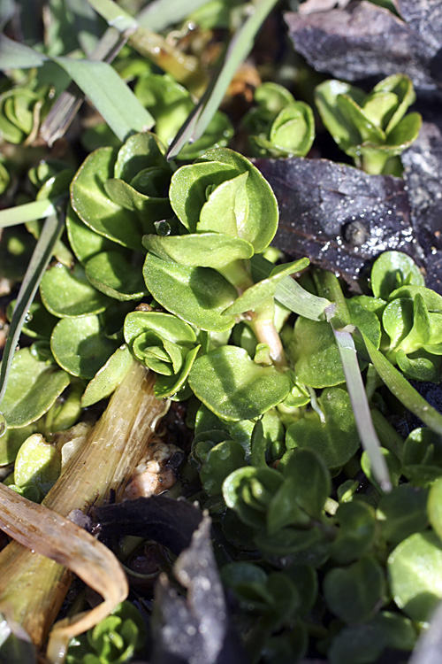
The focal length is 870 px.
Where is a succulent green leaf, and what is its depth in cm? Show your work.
Position in the image: (200, 249)
Edges: (143, 244), (253, 251)
Size in the image = √((253 − 143)² + (251 − 244)²) = 110 px
Physical size ≈ 1.1 cm
Distance = focal length × physical size ÷ size in the image = 870 × 1.1 ÷ 110 = 8.7 cm
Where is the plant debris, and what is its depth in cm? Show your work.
Position in the image: (338, 212)
Edges: (255, 163), (417, 246)
Size in the image = √((417 − 255)² + (246 − 163)²) = 182 px
Physical size ≈ 2.1 cm
Distance = focal length × physical size ÷ size in the image = 870 × 2.1 ÷ 182 = 10.0 cm
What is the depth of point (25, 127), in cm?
11.6
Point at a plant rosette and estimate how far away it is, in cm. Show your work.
Position in the image: (370, 120)
Edges: (316, 88), (409, 144)
Size in the image = √((409 − 316)² + (144 − 88)²) = 109 px
Physical size ≈ 1.3 cm
Distance = focal length × physical size ÷ size in the image = 870 × 1.3 ÷ 109 = 10.4 cm
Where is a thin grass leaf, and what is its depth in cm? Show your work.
Position in the image: (361, 406)
Edges: (331, 325), (384, 490)
Size in the image = √((384 − 331)² + (490 − 325)²) = 173 px
Physical size ≈ 1.6 cm
Distance = focal length × physical size ÷ size in the image = 870 × 1.6 ÷ 173 = 8.0 cm
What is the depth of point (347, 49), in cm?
11.9
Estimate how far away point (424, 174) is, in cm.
10.9
